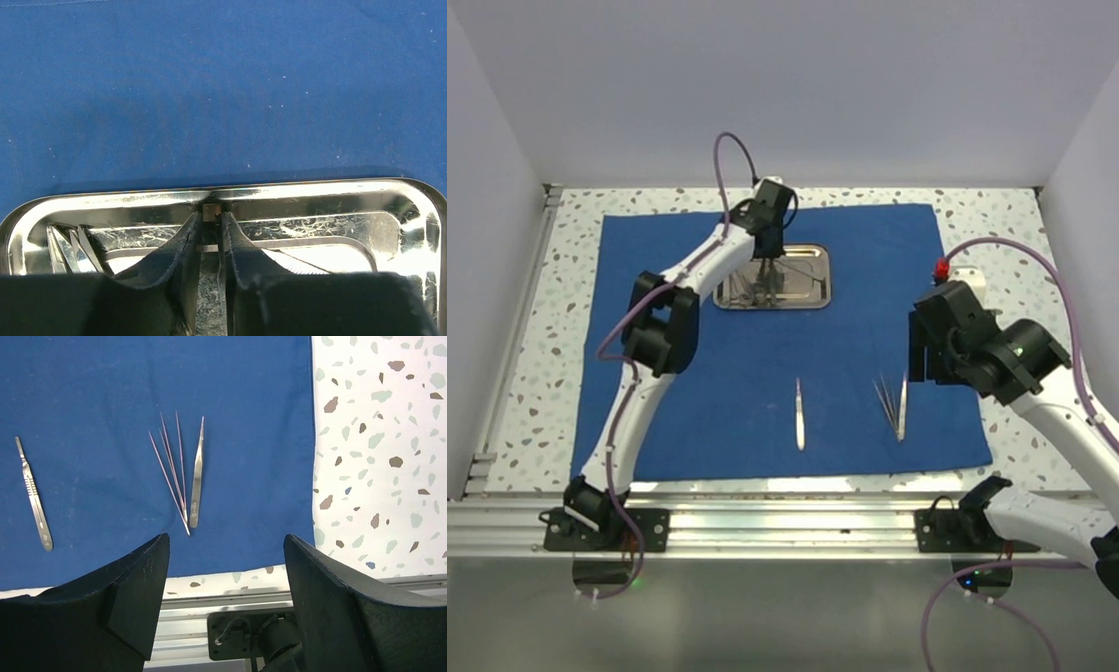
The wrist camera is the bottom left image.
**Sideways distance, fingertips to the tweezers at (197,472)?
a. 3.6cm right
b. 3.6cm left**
b

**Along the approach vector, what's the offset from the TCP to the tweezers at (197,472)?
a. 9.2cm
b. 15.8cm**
b

